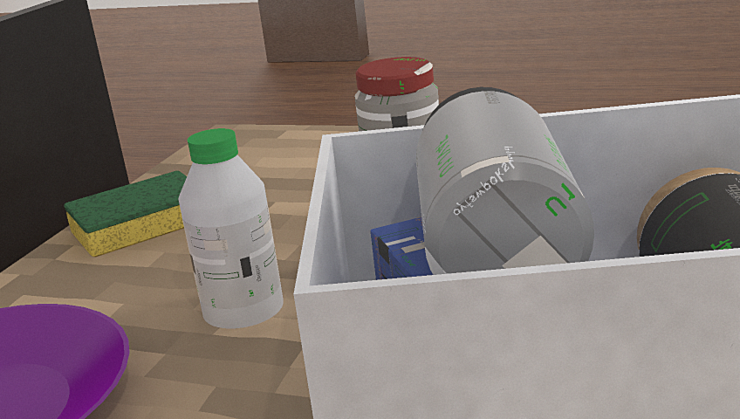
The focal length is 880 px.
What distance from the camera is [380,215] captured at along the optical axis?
21.91 inches

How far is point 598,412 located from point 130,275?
15.73 inches

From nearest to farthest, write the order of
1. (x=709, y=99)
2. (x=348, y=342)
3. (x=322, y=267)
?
(x=348, y=342) < (x=322, y=267) < (x=709, y=99)

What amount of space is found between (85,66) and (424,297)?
29.74 inches

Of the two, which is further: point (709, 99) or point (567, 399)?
point (709, 99)

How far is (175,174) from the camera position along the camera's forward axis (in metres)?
0.776

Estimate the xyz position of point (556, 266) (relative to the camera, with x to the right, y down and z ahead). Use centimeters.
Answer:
(7.6, 2.3, 35.6)

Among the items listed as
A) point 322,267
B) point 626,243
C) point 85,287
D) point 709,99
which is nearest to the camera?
point 322,267

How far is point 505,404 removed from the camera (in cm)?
38.0

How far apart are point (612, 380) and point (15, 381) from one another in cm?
36.1

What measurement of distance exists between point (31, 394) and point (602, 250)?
1.194 ft

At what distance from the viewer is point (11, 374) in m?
0.544

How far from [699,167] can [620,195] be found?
5.1cm

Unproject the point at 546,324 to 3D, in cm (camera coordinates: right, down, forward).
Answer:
(7.3, 4.8, 36.3)

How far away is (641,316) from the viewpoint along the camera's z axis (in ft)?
1.185

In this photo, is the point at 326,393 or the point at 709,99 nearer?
the point at 326,393

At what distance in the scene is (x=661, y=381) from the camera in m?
0.374

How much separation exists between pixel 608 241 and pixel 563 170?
18.6 cm

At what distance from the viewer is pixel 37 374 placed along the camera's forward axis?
541mm

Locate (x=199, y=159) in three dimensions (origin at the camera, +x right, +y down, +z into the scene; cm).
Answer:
(-10.6, -3.1, 54.2)

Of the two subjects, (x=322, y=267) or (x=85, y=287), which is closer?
(x=322, y=267)

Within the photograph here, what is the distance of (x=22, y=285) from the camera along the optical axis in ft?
2.184

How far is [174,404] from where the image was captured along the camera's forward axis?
0.503 meters
